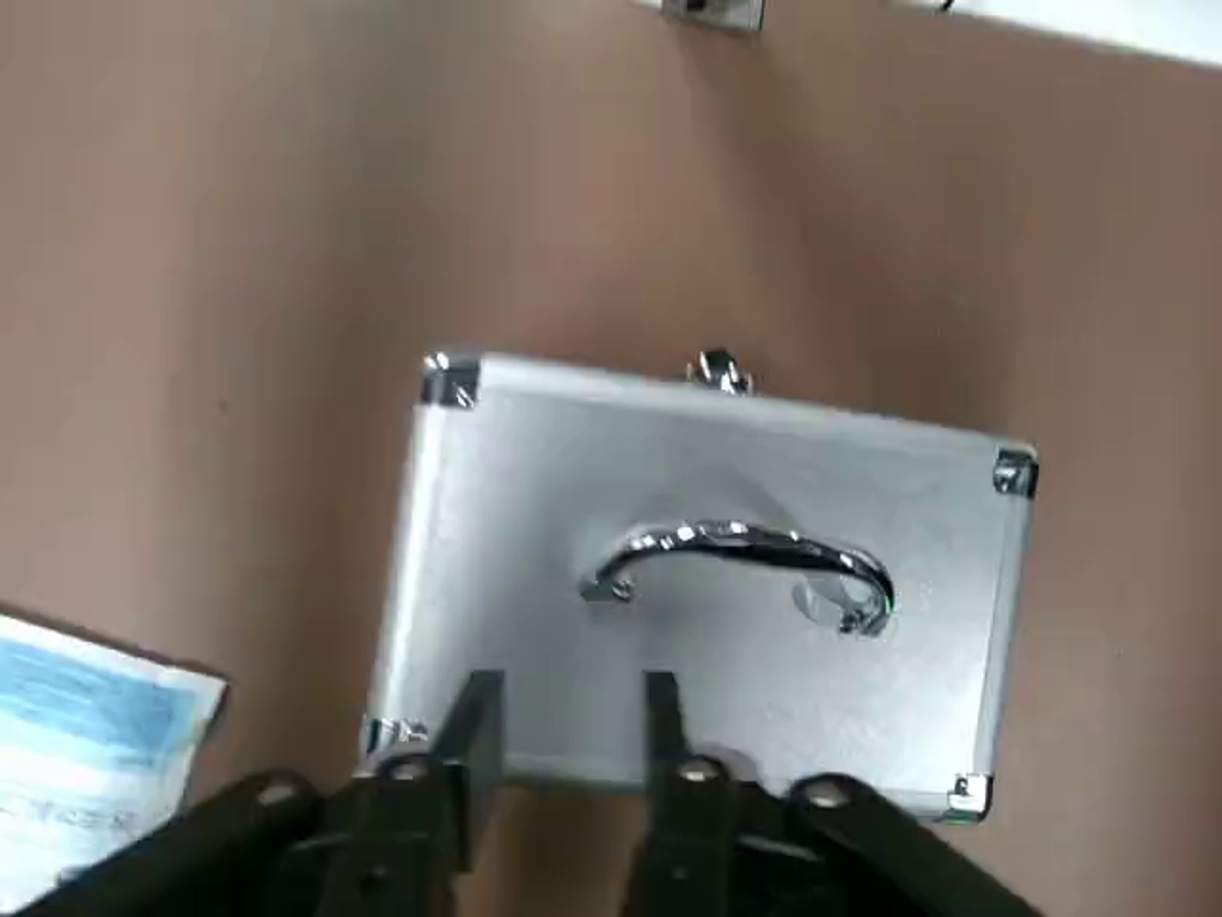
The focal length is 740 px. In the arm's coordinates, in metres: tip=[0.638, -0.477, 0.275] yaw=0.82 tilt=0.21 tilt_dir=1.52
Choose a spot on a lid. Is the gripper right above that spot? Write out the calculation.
Lid: at (709, 574)
Spot straight below the gripper: (545, 610)
Gap right in the picture ≈ 0.061 m
Gap up in the picture ≈ 0.012 m
Picture right, in the arm's axes = (cos(yaw), sin(yaw)) = (cos(0.82), sin(0.82)) = (0.682, 0.731)
Picture up, in the arm's axes = (-sin(yaw), cos(yaw)) = (-0.731, 0.682)
Move = gap right × picture right + gap up × picture up = 0.061 × (0.682, 0.731) + 0.012 × (-0.731, 0.682) = (0.033, 0.053) m
New position = tip + move = (0.638, -0.477) + (0.033, 0.053) = (0.671, -0.424) m
Distance to move = √(0.033² + 0.053²) = 0.062 m
Lined up (within 0.02 m)? 0.062 ≥ 0.02, so no
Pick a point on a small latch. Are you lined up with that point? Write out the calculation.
Small latch: at (716, 367)
Spot straight below the gripper: (545, 610)
Gap right in the picture ≈ 0.082 m
Gap up in the picture ≈ 0.098 m
Picture right, in the arm's axes = (cos(yaw), sin(yaw)) = (cos(0.82), sin(0.82)) = (0.682, 0.731)
Picture up, in the arm's axes = (-sin(yaw), cos(yaw)) = (-0.731, 0.682)
Move = gap right × picture right + gap up × picture up = 0.082 × (0.682, 0.731) + 0.098 × (-0.731, 0.682) = (-0.016, 0.127) m
New position = tip + move = (0.638, -0.477) + (-0.016, 0.127) = (0.622, -0.350) m
Distance to move = √((-0.016)² + 0.127²) = 0.128 m
Lined up (within 0.02 m)? 0.128 ≥ 0.02, so no
